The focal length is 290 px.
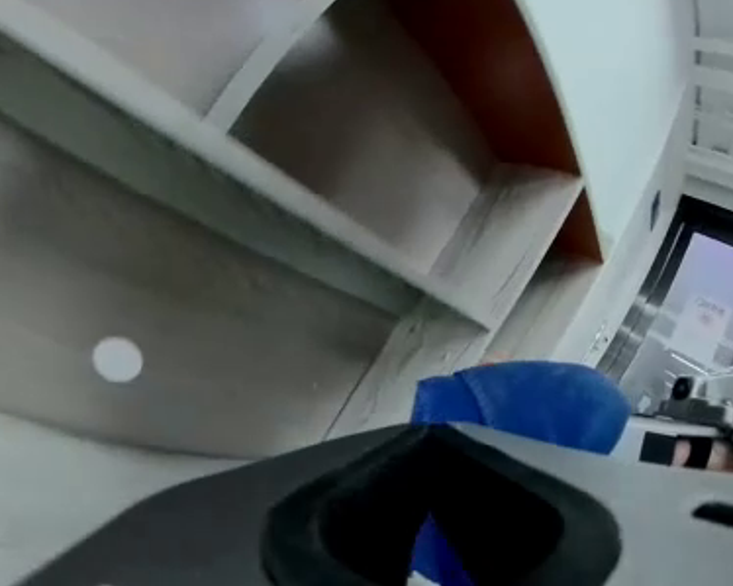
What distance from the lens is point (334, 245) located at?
0.306 metres

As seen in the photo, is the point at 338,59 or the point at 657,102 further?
the point at 657,102

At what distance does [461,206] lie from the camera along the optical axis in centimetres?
38.7

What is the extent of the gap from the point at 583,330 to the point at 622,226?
536mm

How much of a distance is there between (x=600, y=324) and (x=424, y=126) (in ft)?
5.384

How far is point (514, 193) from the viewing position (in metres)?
0.343

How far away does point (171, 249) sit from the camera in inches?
9.94

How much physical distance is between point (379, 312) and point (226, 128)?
0.980ft

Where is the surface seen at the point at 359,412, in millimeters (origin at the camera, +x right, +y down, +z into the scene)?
(-14, 171, 415)

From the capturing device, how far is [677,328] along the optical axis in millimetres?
1336

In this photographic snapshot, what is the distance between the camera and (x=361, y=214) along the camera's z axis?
325 mm

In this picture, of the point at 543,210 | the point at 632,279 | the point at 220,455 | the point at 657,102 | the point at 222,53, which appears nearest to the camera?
the point at 222,53

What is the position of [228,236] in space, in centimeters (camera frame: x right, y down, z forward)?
(-12.2, -4.9, 25.6)

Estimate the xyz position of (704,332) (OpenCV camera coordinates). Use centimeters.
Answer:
(221.7, 29.5, 118.6)

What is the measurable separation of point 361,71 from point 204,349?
323 millimetres

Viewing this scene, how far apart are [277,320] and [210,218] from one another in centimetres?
13.3

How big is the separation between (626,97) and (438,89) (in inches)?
26.36

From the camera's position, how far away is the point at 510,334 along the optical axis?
537mm

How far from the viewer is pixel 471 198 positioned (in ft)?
1.274

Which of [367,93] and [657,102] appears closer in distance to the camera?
[367,93]

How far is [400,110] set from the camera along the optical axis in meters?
0.289

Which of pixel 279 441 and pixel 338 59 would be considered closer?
pixel 338 59

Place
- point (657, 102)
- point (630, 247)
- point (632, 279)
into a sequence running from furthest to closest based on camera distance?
point (632, 279) > point (630, 247) > point (657, 102)
